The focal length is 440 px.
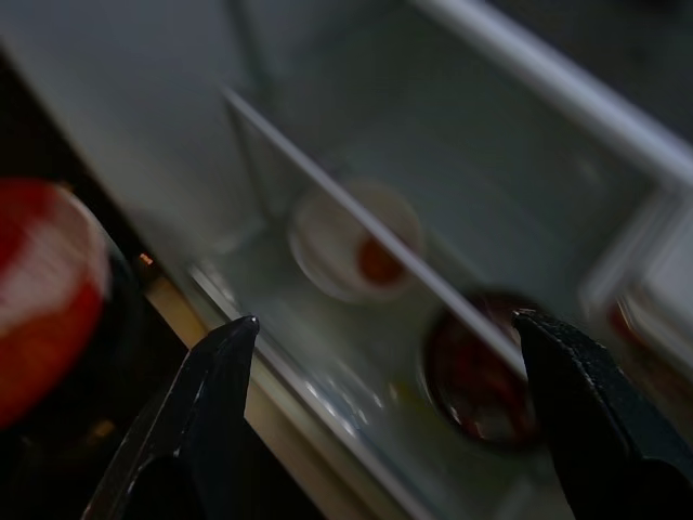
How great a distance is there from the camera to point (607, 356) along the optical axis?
3.30 inches

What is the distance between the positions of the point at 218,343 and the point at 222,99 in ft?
1.02

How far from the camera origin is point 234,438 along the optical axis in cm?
8.5

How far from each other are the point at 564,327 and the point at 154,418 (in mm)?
84

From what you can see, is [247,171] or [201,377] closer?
[201,377]

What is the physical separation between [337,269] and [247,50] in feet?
0.74

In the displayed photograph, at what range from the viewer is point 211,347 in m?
0.09

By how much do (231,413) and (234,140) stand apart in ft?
1.15

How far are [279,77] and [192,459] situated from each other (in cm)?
36.9

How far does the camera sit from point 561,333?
0.300 feet

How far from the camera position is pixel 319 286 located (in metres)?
0.45

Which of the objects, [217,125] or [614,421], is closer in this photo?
[614,421]

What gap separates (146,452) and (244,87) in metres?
0.35

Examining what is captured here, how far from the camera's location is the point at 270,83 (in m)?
0.38

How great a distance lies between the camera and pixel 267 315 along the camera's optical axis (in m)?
0.48

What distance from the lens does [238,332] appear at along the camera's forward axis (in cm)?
9.8

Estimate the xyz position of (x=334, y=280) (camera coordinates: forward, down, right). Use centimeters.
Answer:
(45.7, 2.8, -1.4)

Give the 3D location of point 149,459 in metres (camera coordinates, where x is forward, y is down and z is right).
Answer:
(0.065, 0.031, -0.030)

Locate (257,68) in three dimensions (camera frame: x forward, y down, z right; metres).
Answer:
(0.360, -0.154, -0.075)

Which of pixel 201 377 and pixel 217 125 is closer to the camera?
pixel 201 377

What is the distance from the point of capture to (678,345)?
0.17m
